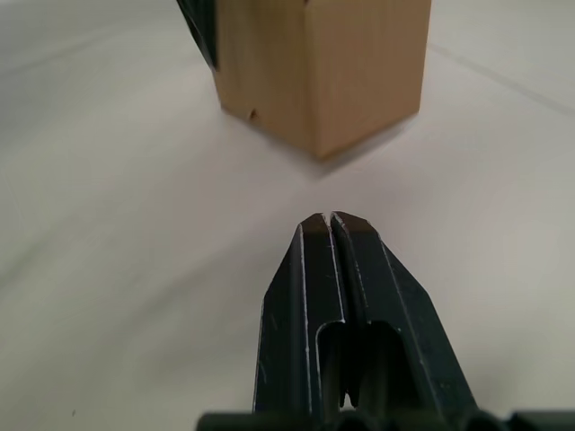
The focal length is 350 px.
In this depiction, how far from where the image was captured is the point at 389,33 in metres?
0.153

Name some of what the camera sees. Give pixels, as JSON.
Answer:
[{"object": "box", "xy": [332, 63]}]

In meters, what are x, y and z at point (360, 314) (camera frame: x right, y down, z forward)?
(0.013, 0.018, 0.061)

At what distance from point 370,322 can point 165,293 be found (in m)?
0.109

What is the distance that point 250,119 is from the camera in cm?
20.3

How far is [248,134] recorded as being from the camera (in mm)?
205

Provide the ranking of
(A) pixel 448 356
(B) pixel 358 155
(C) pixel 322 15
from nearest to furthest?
(A) pixel 448 356 < (C) pixel 322 15 < (B) pixel 358 155

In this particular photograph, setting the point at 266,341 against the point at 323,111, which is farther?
the point at 323,111

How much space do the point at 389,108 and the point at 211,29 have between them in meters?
0.096

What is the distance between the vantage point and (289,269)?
7.0cm

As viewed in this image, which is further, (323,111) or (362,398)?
(323,111)

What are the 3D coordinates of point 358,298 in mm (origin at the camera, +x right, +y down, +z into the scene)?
(12, 15, 63)

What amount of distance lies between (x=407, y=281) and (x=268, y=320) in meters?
0.028

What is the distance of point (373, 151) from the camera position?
189mm

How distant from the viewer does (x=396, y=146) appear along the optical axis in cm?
19.1

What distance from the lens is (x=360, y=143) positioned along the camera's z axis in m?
0.190

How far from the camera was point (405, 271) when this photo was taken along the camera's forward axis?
69 mm

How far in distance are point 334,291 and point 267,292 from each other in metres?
0.013
